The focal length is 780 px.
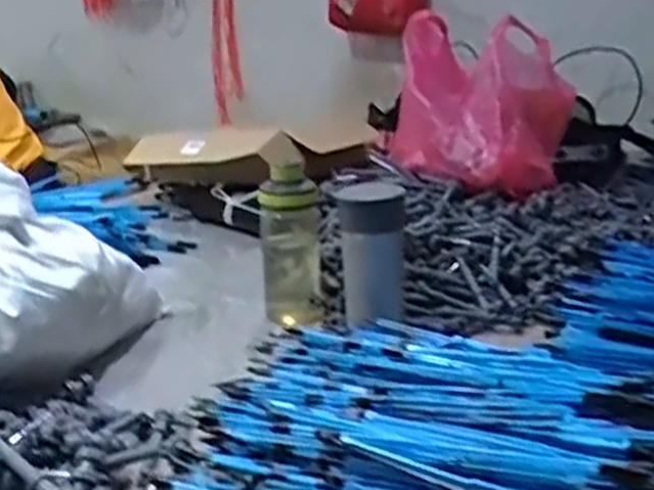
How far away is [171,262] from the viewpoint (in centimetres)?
111.2

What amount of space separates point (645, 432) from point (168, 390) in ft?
1.375

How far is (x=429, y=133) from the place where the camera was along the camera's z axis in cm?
106.5

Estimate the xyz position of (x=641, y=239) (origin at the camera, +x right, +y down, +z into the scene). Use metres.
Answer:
(0.405, -0.007, 1.025)

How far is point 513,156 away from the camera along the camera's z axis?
1.039 m

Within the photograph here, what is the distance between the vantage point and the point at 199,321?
917 mm

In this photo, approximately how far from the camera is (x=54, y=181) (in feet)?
6.693

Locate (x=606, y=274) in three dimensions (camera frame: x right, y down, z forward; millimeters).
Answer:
(277, 30, 788)

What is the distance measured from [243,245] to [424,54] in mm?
399

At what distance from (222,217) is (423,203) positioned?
36.9 centimetres

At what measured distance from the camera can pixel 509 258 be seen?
36.69 inches

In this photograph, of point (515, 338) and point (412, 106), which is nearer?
point (515, 338)

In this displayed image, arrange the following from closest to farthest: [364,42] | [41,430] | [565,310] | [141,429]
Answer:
[41,430] → [141,429] → [565,310] → [364,42]

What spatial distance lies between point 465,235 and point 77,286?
47.0cm

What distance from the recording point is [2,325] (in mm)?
675

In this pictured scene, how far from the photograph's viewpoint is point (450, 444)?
56.0cm

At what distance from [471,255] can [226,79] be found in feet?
4.241

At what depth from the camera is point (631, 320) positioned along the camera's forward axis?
76.1 cm

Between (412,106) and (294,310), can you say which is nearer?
(294,310)

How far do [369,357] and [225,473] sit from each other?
17.8 centimetres

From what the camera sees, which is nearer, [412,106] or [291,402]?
[291,402]

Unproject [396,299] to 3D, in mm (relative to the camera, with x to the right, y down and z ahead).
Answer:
(77, 61, 874)

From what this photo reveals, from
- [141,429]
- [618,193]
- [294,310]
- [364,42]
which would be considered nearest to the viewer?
[141,429]
